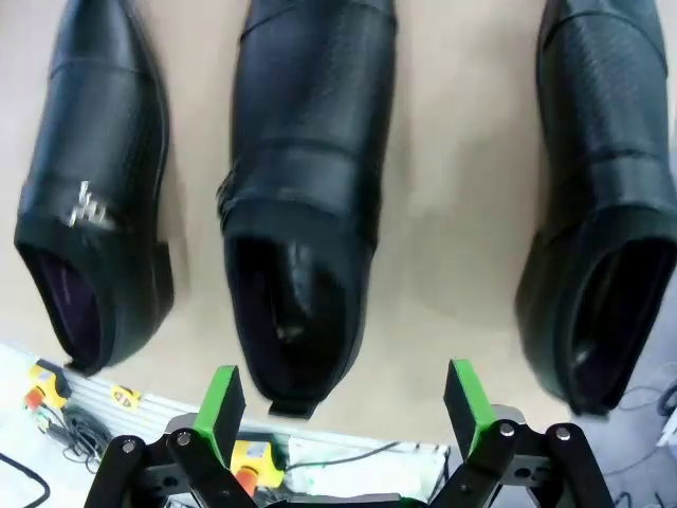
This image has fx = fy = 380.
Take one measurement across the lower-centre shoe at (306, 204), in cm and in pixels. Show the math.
True size ≈ 7.2 cm
Edges: (219, 195), (379, 212)
Apparent size = √((379 − 219)² + (212 − 195)²) = 161 px
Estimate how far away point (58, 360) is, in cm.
38.7
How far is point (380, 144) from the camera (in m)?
0.172
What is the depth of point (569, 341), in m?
0.160
